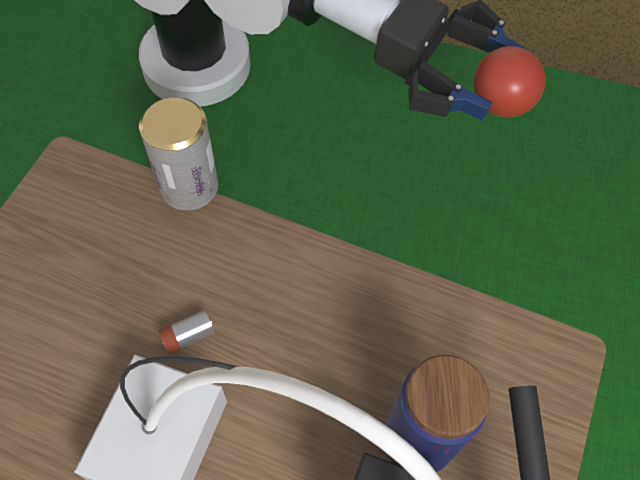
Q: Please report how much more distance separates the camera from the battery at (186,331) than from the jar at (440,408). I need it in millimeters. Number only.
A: 160
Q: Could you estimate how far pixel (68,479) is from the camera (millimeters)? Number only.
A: 638
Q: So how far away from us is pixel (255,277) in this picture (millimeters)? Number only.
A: 740
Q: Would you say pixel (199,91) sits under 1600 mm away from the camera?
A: Yes.
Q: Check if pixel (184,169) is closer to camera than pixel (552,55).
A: Yes.
